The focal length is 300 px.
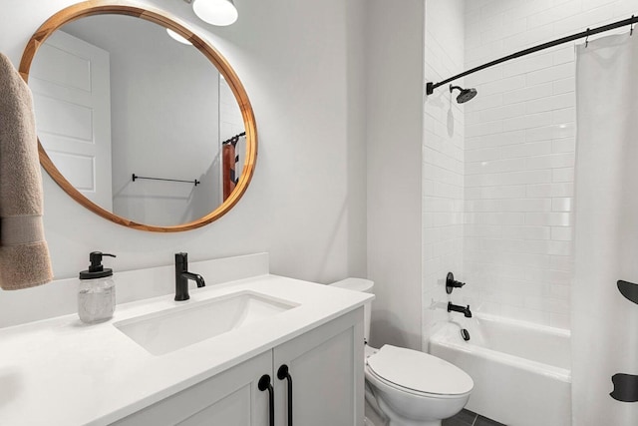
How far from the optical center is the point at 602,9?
1973 millimetres

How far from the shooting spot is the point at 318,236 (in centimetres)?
169

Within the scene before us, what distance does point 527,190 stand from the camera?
86.9 inches

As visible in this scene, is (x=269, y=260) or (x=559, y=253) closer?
(x=269, y=260)

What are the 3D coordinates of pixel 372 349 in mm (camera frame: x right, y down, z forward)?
(280, 718, 1587)

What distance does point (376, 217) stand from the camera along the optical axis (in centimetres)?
203

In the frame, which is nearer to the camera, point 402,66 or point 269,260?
point 269,260

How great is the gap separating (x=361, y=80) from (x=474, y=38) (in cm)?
121

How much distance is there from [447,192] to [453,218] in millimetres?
252

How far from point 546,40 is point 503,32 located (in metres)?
0.30

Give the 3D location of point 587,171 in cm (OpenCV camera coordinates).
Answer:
(123, -19, 138)

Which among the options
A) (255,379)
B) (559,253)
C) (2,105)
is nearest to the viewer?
(2,105)

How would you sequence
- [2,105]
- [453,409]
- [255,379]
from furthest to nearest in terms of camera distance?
1. [453,409]
2. [255,379]
3. [2,105]

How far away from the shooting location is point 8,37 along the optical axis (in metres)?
0.77

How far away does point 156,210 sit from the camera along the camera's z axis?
1.05 metres

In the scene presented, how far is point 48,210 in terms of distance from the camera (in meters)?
0.82

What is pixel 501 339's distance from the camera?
2154 millimetres

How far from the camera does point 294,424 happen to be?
781 mm

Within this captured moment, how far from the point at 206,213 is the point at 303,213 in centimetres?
55

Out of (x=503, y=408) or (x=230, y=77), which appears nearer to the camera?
(x=230, y=77)

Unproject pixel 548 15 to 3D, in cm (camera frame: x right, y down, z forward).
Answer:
(165, -141, 216)

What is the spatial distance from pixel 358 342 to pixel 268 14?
57.9 inches

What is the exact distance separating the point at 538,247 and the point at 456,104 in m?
1.21
